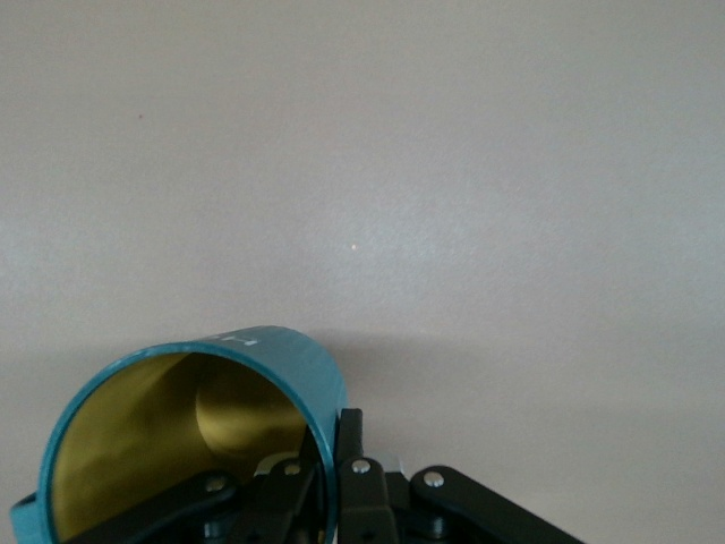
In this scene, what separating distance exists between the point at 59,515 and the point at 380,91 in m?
0.229

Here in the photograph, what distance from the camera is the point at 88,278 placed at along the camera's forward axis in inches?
9.17

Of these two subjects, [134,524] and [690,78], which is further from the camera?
[690,78]

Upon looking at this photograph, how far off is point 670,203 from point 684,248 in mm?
27

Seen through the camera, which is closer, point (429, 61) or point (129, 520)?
point (129, 520)

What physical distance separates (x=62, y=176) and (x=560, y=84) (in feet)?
0.922

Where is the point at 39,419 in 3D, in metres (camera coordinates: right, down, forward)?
(-0.172, 0.077, 0.229)

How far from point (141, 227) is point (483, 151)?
0.192 meters

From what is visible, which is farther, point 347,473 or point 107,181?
point 107,181

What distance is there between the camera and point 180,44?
0.791 ft

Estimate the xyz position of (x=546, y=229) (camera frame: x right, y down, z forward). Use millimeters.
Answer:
(101, -25, 244)

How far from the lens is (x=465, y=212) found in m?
0.243

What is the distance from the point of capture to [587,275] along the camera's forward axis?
0.243 m

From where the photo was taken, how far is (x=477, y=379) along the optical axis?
23.8 cm

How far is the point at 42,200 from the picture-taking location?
0.768ft

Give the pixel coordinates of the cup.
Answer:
[266, 353]

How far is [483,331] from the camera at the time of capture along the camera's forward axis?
0.240m

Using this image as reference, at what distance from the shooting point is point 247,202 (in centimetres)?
23.8
